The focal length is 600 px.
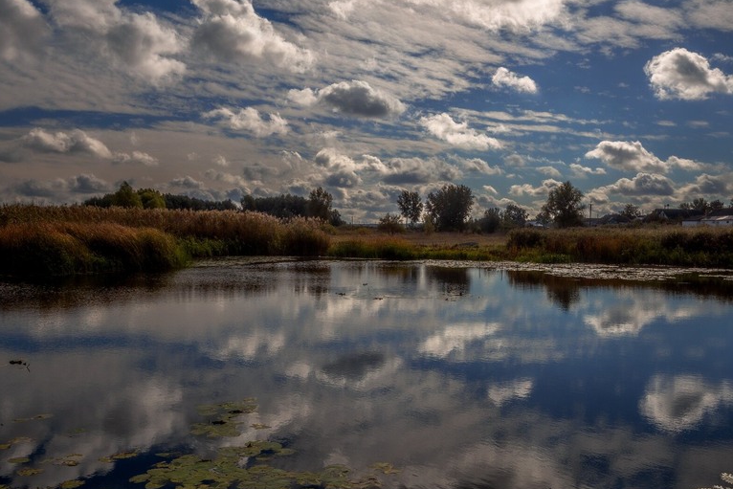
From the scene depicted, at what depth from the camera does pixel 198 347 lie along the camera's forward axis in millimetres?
8599

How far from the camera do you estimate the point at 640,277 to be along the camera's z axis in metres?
21.1

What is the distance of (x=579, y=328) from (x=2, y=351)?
9.24 meters

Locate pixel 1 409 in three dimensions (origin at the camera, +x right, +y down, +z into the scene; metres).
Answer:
(-3.56, 1.61, 5.78)

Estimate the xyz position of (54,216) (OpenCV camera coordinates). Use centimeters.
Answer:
(-1261, -111, 2386)

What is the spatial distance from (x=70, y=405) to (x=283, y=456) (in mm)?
2580

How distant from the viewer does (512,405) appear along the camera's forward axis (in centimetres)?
627

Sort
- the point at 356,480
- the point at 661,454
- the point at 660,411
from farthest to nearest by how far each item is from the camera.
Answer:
the point at 660,411 > the point at 661,454 > the point at 356,480

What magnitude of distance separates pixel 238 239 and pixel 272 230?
5.82 ft

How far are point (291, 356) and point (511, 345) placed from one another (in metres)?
3.45

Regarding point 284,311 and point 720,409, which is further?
point 284,311

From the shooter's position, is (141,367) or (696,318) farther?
(696,318)

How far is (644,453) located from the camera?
510 cm

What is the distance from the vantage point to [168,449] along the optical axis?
191 inches

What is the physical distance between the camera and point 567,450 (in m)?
5.07

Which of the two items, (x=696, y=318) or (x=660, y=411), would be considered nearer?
(x=660, y=411)

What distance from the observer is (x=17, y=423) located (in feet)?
17.6

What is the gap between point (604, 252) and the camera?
102ft

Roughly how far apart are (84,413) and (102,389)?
2.52ft

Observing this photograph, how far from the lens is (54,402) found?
5972mm

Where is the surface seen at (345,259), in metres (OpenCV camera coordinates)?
(-1.06, 0.78, 30.45)

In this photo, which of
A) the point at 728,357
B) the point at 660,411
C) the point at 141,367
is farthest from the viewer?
the point at 728,357

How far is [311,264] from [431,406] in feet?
65.6
